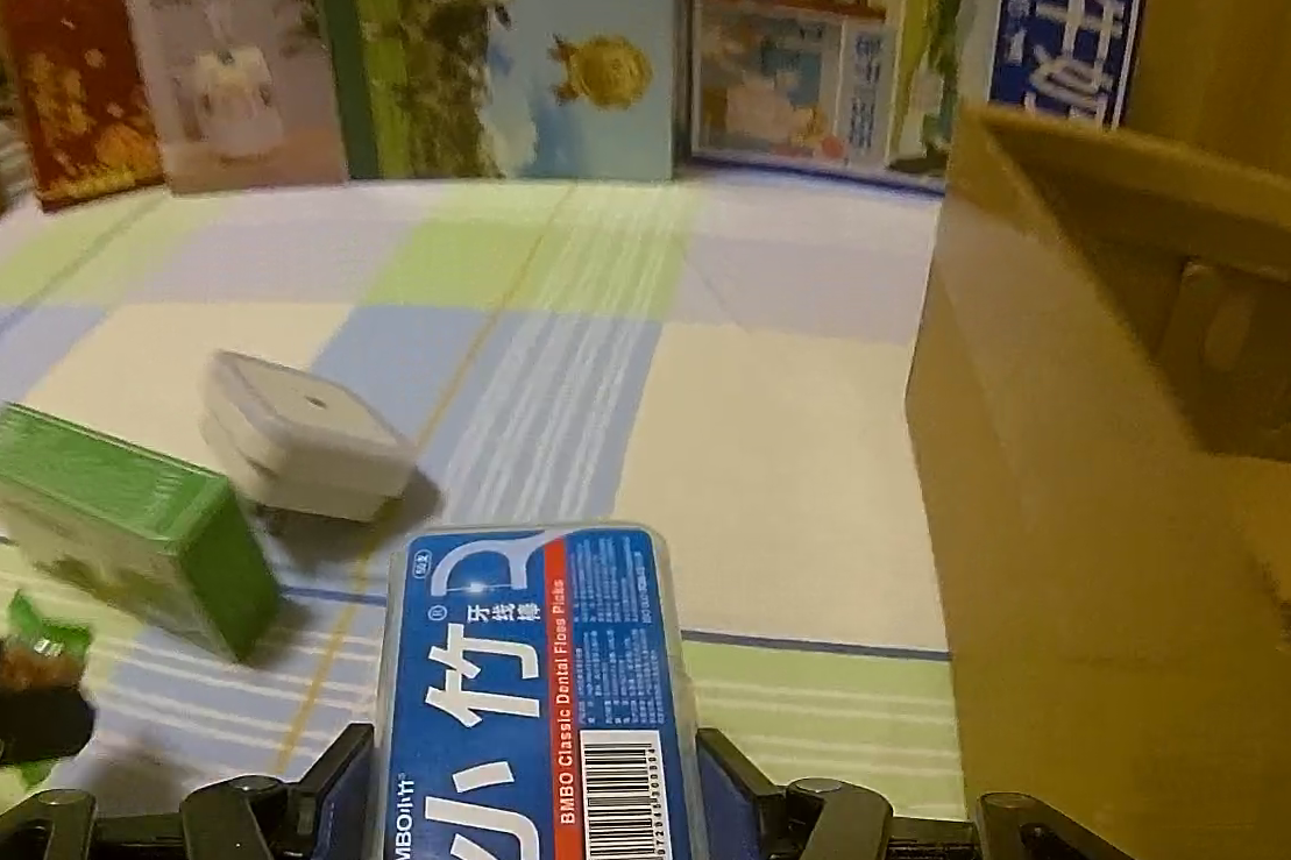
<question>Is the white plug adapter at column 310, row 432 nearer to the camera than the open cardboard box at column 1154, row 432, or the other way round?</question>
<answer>the open cardboard box</answer>
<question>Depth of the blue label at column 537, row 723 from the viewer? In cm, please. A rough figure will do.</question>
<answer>roughly 13 cm</answer>
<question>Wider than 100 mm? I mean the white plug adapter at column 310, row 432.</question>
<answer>no</answer>
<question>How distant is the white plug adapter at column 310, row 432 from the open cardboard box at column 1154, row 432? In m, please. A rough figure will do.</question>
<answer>roughly 0.22 m</answer>
